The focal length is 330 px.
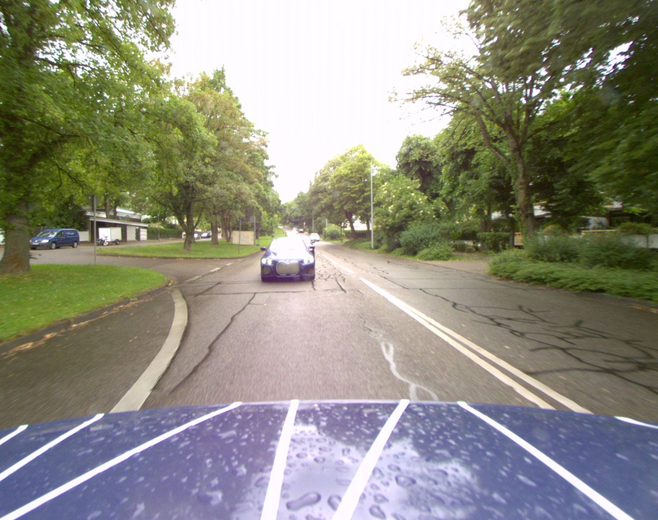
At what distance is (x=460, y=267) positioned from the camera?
16521 millimetres

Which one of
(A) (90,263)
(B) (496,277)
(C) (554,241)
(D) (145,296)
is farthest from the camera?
(A) (90,263)

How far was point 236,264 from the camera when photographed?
1859 centimetres

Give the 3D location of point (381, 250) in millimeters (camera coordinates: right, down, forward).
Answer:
(4100, -833, 26779)

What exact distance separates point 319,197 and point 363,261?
26942 millimetres

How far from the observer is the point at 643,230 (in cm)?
2290

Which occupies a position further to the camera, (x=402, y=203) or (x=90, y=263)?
(x=402, y=203)

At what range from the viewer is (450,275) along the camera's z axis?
45.2 feet

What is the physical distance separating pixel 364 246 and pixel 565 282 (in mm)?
23882

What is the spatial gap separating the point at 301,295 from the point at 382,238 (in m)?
23.2

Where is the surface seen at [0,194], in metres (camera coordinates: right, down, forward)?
(-9.27, -1.82, 8.12)

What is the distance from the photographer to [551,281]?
9871 mm

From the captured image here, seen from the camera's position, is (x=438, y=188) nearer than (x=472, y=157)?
No

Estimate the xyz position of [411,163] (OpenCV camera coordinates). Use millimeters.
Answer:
(7587, -9110, 31013)

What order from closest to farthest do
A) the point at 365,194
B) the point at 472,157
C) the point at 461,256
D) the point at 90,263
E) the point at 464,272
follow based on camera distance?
the point at 464,272 → the point at 90,263 → the point at 461,256 → the point at 472,157 → the point at 365,194

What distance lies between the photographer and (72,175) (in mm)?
11954

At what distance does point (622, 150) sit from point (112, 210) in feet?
214

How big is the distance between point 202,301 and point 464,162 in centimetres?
2134

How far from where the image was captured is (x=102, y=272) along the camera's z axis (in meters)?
11.9

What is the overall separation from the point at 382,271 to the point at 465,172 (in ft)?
47.8

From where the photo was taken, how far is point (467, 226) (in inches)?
1434

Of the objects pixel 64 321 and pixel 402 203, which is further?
pixel 402 203

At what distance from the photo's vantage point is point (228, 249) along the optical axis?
30641 mm
